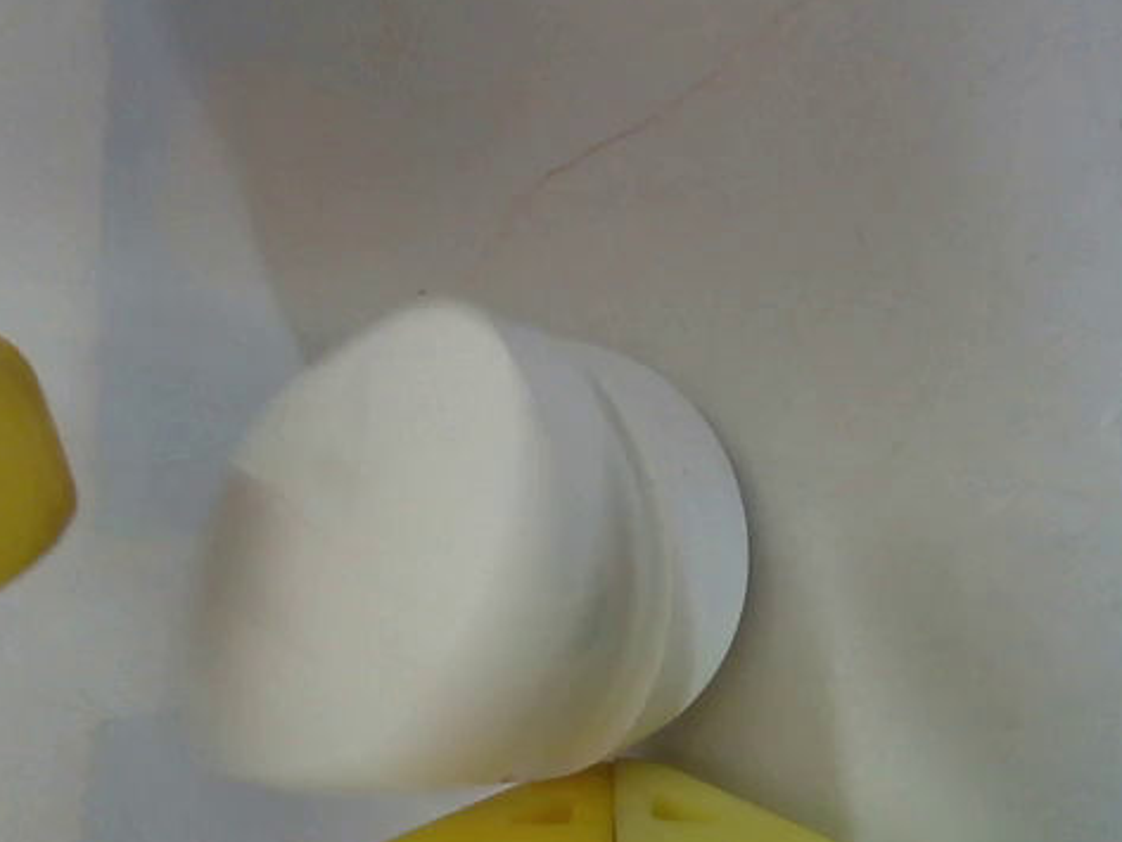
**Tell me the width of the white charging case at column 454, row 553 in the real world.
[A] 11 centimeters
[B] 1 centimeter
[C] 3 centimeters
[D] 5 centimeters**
[D] 5 centimeters

